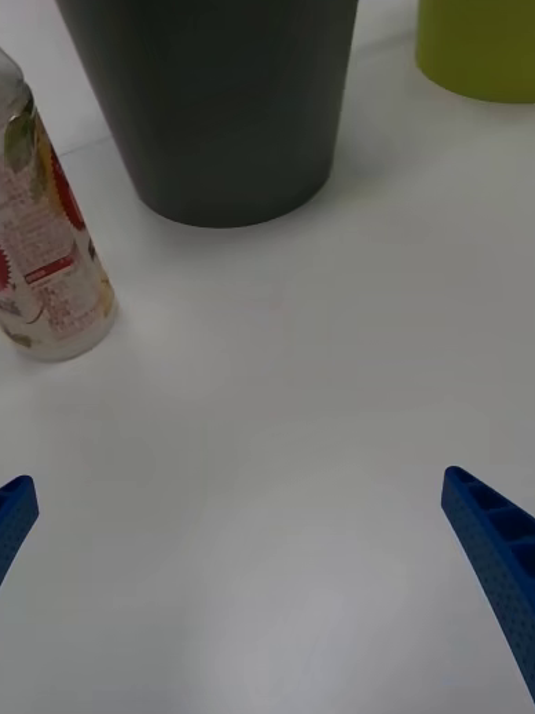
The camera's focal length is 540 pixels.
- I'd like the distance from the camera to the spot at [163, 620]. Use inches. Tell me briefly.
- The spot at [163, 620] sits about 9.3 inches away.
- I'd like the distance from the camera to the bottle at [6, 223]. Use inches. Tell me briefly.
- The bottle at [6, 223] sits about 9.2 inches away.
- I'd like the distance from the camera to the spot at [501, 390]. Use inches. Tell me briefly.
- The spot at [501, 390] sits about 11.4 inches away.
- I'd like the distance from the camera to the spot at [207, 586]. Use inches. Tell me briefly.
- The spot at [207, 586] sits about 9.6 inches away.
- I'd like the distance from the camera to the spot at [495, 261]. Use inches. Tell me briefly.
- The spot at [495, 261] sits about 13.4 inches away.
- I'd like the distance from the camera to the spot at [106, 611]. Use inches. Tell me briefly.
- The spot at [106, 611] sits about 9.4 inches away.
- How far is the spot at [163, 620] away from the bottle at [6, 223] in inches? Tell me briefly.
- That's roughly 7.4 inches.
